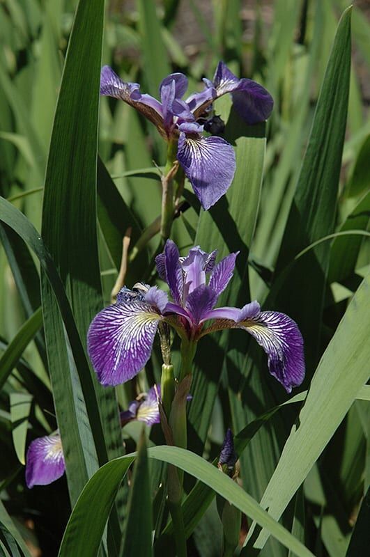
### Check: the purple and white petal at column 122, row 340 nearer than 60 centimeters to camera? Yes or no?
Yes

### Estimate the camera's range to the spot at column 351, row 370. Measure in centimeters. Reply in plain English.
Somewhere near 39.9 centimeters.

### Let me know the depth of the blade-like leaf at column 315, row 198. Measure in centimeters. Reply in plain English.
Approximately 51.6 centimeters.

### What's the 3D distance the purple flower bud at column 228, row 454 to the iris stem at column 168, row 189? Measure in centimeters. Reply in plain English.
I get 13.0 centimeters.

### Could you estimate how far the spot at column 76, row 133 is from the camera? Measure in centimeters. Reply in plain English.
Approximately 44.2 centimeters.

